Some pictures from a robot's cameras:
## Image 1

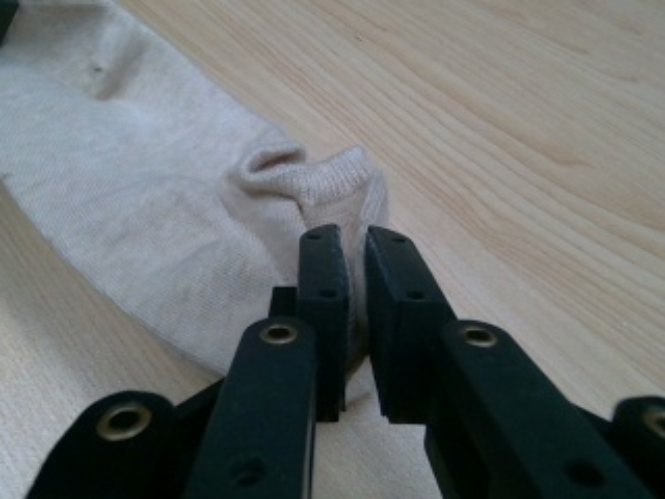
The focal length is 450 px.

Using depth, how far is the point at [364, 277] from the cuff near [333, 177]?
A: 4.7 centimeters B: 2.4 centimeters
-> B
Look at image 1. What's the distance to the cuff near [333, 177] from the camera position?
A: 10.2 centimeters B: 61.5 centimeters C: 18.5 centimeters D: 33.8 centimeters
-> A
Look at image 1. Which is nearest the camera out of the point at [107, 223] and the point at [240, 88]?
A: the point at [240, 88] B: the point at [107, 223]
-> B
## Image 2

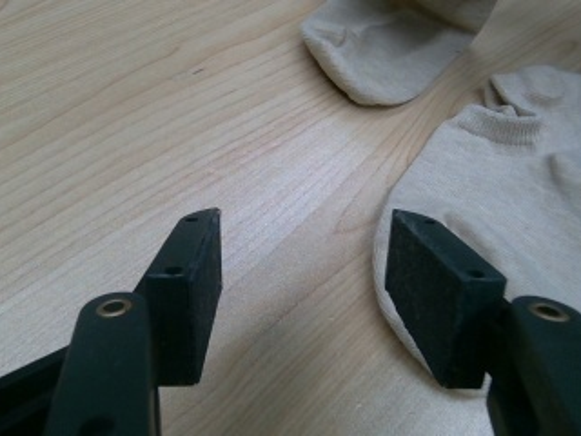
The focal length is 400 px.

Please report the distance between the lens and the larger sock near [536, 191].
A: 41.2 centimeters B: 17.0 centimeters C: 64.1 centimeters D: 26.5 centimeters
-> B
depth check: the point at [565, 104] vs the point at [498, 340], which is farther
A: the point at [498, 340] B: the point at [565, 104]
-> B
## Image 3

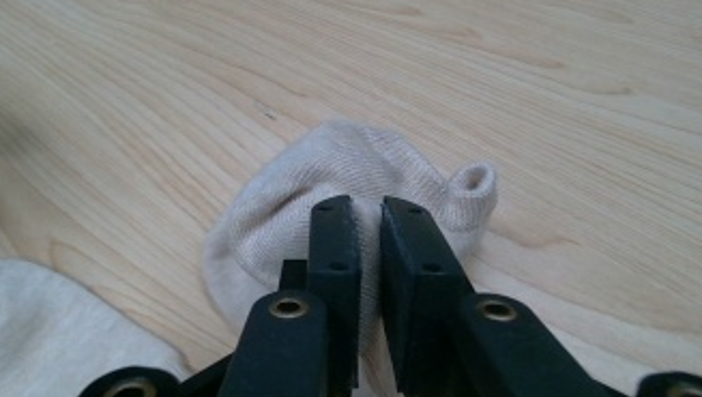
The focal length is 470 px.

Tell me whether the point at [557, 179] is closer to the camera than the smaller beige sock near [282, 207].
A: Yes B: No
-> B
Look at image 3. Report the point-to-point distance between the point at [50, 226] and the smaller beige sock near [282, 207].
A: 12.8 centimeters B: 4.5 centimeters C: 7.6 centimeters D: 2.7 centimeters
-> A
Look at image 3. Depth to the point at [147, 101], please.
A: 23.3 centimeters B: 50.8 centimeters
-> A
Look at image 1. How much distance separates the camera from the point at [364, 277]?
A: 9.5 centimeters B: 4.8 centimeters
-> A
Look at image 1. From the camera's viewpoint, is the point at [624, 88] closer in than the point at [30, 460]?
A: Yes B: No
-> B
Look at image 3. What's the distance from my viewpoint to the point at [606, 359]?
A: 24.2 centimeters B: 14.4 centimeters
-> B
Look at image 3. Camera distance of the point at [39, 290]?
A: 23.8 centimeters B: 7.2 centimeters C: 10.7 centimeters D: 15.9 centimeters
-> D
